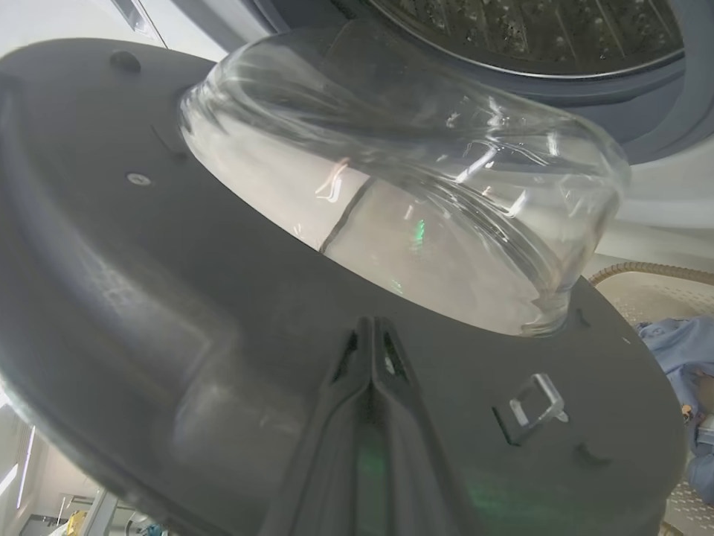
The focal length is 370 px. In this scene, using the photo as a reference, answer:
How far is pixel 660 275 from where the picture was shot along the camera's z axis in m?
0.390

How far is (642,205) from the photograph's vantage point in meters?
0.316

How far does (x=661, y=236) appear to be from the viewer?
1.140 feet

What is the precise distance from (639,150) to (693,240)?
0.133m

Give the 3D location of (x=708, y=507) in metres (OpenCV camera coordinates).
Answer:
(0.359, 0.245, 0.347)

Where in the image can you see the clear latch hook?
(536, 398)

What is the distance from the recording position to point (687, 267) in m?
0.356

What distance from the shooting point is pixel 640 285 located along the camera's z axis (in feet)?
1.354

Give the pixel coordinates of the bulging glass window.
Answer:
[406, 187]

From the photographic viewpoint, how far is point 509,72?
369mm

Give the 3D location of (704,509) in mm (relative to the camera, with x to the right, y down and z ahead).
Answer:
(356, 248, 348)

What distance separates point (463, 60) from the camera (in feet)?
1.204

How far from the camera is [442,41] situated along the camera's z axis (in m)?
0.360

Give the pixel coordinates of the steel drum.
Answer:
(540, 30)
